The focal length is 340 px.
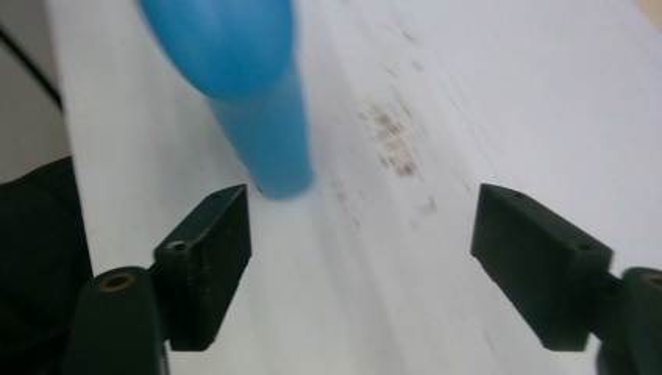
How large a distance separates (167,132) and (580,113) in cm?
33.3

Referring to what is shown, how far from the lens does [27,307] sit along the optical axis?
0.333m

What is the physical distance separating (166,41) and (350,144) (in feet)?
0.563

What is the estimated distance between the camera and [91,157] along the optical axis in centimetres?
26.6

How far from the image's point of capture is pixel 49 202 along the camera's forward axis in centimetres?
35.1

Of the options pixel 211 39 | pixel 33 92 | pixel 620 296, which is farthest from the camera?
pixel 33 92

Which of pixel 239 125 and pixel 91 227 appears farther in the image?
pixel 91 227

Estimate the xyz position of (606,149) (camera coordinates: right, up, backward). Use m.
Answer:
(0.216, 0.030, -0.264)

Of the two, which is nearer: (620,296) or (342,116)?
(620,296)

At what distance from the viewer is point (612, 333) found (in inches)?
2.55

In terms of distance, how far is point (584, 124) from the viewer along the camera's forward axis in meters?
0.270

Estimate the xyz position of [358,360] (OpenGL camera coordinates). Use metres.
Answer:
(0.018, -0.113, -0.220)

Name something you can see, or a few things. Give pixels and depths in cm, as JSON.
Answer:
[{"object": "blurred bottle", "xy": [258, 100], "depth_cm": 13.1}]

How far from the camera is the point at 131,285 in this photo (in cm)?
6.5

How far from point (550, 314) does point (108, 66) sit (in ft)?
1.151

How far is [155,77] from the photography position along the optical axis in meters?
0.288

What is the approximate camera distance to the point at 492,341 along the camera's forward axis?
0.732 feet

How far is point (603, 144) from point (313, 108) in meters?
0.231
